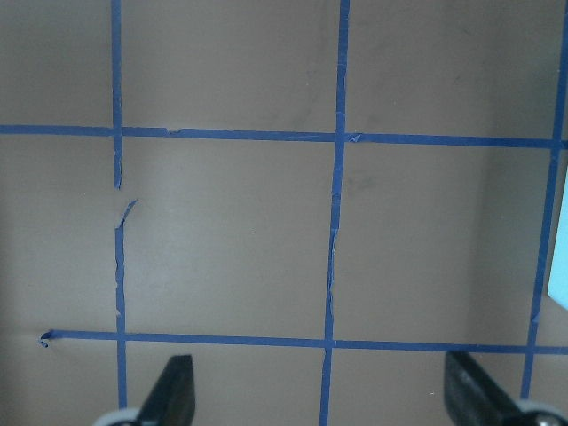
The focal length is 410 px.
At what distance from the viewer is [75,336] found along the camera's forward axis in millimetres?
492

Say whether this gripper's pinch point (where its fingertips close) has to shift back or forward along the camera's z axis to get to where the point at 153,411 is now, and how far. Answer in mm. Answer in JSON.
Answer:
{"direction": "back", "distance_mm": 50}

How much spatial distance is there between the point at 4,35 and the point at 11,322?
0.330m

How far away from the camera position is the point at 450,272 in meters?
0.474

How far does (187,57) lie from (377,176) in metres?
0.245

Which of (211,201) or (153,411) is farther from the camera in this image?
(211,201)

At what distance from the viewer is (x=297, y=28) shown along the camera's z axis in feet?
1.437

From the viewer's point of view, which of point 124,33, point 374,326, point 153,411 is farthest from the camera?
point 374,326

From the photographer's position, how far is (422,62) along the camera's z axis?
17.38 inches

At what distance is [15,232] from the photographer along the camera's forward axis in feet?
1.556

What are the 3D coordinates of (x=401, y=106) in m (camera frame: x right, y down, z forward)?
(0.123, -0.113, 0.448)

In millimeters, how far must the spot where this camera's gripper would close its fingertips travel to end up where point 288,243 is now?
313

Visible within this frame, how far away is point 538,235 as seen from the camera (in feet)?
1.530

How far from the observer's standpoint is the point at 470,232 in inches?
18.39

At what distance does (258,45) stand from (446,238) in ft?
0.983

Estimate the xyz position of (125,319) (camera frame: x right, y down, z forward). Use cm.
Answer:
(-19.5, 13.1, 48.8)

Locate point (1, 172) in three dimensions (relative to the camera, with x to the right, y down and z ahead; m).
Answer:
(-0.328, -0.043, 0.464)

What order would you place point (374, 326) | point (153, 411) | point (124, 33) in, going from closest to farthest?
point (153, 411)
point (124, 33)
point (374, 326)

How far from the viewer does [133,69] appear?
1.463ft

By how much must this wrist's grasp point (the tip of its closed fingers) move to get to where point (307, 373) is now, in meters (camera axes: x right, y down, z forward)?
(0.011, 0.136, 0.335)

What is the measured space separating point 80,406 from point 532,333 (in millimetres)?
555

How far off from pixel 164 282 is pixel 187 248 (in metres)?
0.050

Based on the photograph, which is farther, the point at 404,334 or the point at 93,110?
the point at 404,334

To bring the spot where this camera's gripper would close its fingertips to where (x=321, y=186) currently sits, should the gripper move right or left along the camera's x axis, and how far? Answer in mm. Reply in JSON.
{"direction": "right", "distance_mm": 26}

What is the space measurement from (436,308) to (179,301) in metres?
0.301

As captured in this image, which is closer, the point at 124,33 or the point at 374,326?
the point at 124,33

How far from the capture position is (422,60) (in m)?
0.441
